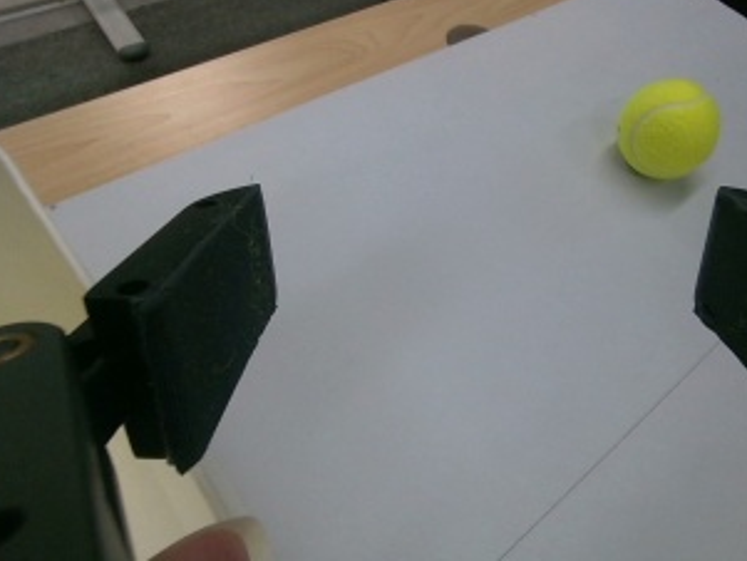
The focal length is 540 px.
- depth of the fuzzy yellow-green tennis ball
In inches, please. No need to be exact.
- about 14 inches
